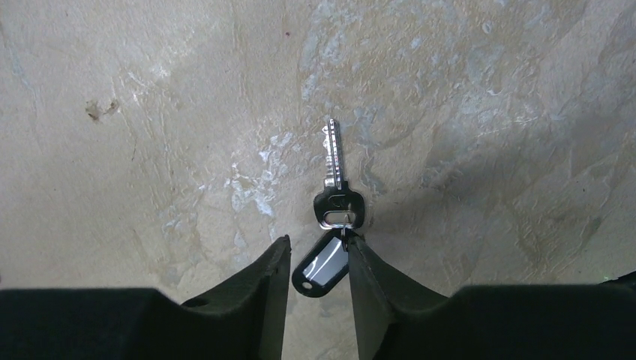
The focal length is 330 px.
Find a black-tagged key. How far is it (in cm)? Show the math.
Position in the image: (321, 270)
Opposite edges: (311, 249), (344, 276)
Size in pixels = sqrt((344 - 311)^2 + (276 - 249)^2) = 43 px
Real size: about 2.2 cm
Depth = focal length * real size / size in pixels = 330 * 2.2 / 43 = 16.9 cm
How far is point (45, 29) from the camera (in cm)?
15.1
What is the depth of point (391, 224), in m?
0.156
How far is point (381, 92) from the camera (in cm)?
13.7
